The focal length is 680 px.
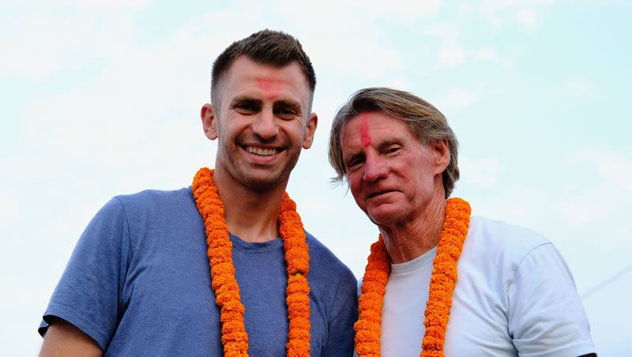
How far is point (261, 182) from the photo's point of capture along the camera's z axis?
392 cm

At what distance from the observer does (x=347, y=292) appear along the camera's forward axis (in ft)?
14.1

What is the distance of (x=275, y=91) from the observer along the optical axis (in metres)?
3.94

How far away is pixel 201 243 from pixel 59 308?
0.83 m

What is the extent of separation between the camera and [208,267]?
373cm

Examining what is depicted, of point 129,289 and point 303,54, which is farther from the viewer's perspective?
point 303,54

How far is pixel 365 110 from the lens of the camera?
4.23 metres

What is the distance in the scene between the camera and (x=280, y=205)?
435cm

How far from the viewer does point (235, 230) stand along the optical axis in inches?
158

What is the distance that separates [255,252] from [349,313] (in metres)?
0.74

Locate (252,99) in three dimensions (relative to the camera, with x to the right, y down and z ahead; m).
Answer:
(-0.37, -0.46, 3.92)

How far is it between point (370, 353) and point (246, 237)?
0.99 metres

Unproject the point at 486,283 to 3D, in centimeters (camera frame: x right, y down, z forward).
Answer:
(92, 57, 366)

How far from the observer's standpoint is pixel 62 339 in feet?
10.9

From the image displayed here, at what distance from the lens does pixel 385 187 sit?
3992mm

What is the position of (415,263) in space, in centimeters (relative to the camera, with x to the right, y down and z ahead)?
(61, 52, 411)

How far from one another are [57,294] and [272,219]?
133cm

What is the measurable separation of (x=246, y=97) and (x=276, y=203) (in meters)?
0.69

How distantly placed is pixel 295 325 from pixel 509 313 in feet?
3.78

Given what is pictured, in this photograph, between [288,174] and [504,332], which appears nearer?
[504,332]
